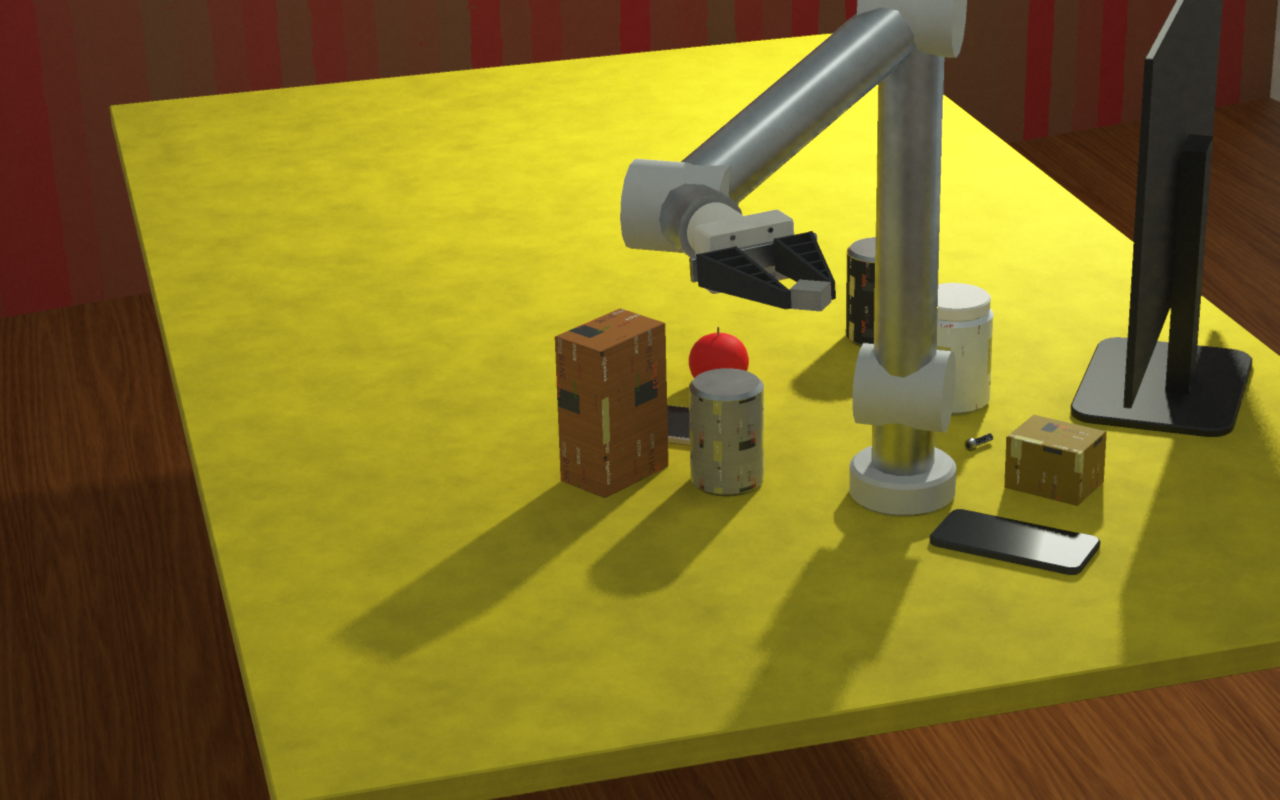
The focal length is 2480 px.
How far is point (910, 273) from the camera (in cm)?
233.1
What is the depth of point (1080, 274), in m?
2.985
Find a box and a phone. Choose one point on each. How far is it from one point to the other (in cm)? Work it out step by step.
Box: at (1055, 459), depth ~ 242.2 cm
Phone: at (1015, 541), depth ~ 234.6 cm
Difference in the image plane ~ 9.1 cm
Depth difference = 242.2 - 234.6 = 7.6 cm
Distance = sqrt(difference in the image plane**2 + depth difference**2) = sqrt(9.1**2 + 7.6**2) = 11.9 cm
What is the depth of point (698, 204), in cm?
210.9
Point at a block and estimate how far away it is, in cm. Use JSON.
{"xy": [810, 295], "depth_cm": 193.8}
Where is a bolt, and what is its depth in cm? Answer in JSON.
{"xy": [977, 441], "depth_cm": 254.7}
